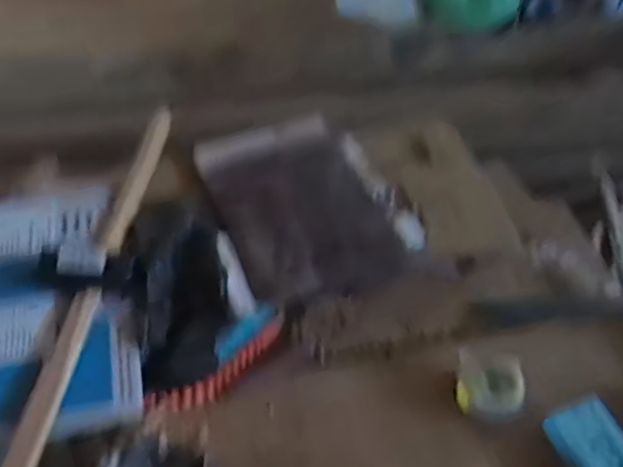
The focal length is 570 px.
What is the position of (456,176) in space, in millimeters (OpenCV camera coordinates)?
(207, -82, 824)

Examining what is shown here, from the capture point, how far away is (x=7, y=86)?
108.6cm

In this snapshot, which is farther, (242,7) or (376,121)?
(242,7)

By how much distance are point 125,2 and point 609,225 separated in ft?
3.558

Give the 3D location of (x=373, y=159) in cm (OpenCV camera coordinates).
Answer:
(10.3, -12.2, 95.2)

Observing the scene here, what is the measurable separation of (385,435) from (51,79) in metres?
0.936

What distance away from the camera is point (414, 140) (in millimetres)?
877

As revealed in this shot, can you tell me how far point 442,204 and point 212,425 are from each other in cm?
45.2

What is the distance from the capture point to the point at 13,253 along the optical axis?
67.1 cm

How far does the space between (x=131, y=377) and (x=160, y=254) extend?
14.4 cm

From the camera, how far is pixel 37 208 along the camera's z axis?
0.714 m

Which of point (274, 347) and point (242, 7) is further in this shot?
point (242, 7)

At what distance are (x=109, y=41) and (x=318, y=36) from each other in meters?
0.439

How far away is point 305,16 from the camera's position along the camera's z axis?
112.0 centimetres

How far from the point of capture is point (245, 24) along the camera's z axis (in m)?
1.151

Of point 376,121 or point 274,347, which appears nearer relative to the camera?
point 274,347

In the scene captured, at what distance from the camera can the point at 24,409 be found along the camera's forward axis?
0.564 metres

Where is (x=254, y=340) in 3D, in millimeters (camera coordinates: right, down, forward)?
(-66, 124, 673)

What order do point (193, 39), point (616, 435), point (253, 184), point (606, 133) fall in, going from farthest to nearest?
point (606, 133), point (193, 39), point (253, 184), point (616, 435)

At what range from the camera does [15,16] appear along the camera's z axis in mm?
1158

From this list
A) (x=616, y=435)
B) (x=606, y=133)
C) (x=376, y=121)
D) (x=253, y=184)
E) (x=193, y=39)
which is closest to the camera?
(x=616, y=435)

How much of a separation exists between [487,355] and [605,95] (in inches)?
40.04

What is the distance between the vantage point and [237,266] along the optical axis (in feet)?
2.171
